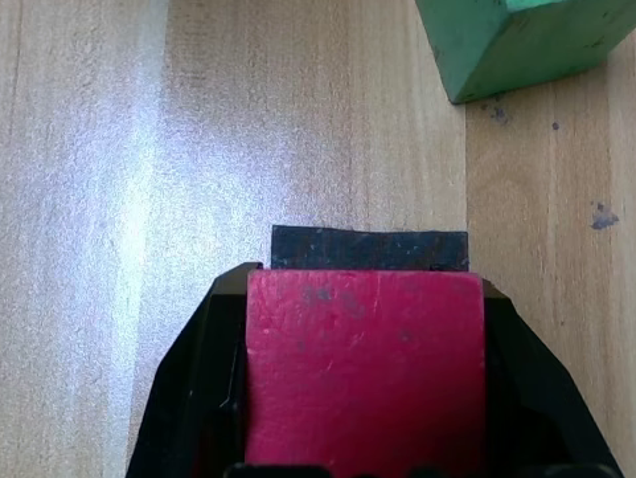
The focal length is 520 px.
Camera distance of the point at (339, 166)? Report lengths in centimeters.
13.5
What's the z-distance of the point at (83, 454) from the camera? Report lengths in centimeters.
11.7
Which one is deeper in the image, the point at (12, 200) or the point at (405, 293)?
point at (12, 200)
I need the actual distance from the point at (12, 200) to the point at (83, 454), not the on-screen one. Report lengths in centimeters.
6.6
